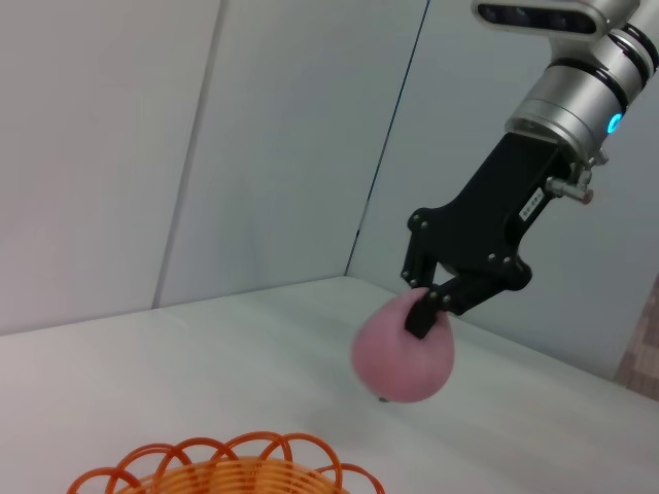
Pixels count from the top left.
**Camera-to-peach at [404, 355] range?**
Approx. 0.392m

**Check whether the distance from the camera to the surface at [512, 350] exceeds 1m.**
No

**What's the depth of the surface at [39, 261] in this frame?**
Approx. 0.476m

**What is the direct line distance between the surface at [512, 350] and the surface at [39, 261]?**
Approx. 0.578m

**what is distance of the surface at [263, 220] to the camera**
Approx. 0.706m

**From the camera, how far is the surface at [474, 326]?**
Approx. 0.873m

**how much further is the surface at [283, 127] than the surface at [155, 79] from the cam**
Approx. 0.172m

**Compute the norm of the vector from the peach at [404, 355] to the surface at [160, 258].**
Approx. 0.285m

